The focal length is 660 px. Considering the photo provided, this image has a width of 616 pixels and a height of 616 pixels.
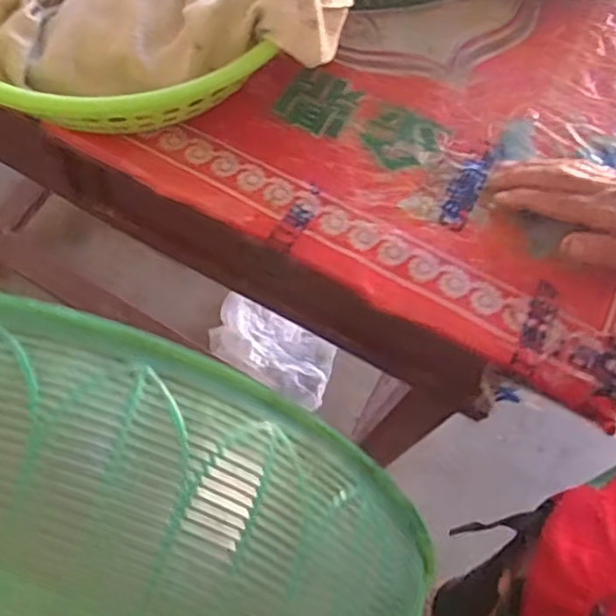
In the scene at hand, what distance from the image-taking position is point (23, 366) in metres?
0.31

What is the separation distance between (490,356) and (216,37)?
287 millimetres

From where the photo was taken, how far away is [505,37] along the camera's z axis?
0.59 metres

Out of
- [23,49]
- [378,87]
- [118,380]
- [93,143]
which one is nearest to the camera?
[118,380]

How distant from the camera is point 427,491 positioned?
4.390ft

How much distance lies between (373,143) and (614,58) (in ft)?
0.80

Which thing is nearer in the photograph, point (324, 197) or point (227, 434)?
point (227, 434)

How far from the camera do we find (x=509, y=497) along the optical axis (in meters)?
1.33

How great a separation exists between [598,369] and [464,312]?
0.09m

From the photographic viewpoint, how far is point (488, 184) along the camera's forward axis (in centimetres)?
51.6

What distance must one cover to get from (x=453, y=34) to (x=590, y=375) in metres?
0.31

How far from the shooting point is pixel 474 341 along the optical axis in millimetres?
478

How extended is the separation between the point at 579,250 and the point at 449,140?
0.13m

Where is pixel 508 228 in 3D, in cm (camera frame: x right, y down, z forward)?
(14.8, -6.2, 50.9)

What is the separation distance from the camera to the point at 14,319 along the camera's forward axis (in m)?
0.32

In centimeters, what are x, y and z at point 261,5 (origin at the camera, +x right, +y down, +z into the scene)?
(-2.9, -19.5, 40.3)

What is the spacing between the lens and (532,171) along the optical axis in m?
0.50

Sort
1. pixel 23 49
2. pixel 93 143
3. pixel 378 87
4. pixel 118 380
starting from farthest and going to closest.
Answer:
pixel 378 87, pixel 93 143, pixel 23 49, pixel 118 380

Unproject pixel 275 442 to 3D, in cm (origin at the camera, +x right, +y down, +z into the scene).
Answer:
(-1.8, 6.9, 35.8)

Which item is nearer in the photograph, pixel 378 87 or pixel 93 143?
pixel 93 143

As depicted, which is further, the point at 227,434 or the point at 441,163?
the point at 441,163

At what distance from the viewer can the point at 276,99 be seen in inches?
20.91

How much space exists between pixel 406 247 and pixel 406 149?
8.7 cm
